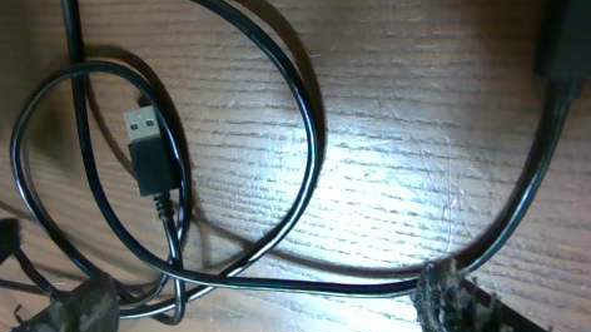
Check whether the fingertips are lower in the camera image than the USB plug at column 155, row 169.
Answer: Yes.
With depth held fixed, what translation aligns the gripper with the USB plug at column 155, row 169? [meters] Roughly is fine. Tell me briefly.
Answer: About 0.04 m to the left and 0.00 m up.
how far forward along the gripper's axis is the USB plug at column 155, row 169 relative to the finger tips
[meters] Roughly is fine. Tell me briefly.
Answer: Something like 0.07 m.
